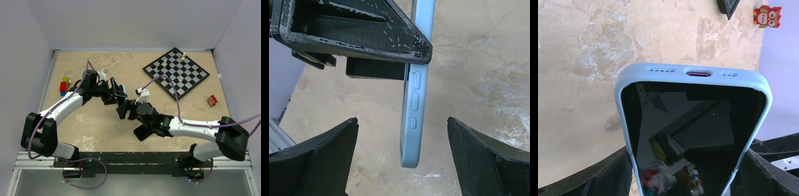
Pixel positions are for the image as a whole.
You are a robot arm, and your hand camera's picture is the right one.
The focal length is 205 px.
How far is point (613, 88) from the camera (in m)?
0.250
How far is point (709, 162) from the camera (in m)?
0.134
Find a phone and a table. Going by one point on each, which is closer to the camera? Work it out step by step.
Phone: at (693, 142), depth ~ 12.1 cm
Table: at (555, 71), depth ~ 19.2 cm
Compare the depths: 12.1 < 19.2
Closer: phone
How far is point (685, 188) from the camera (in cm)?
15.6
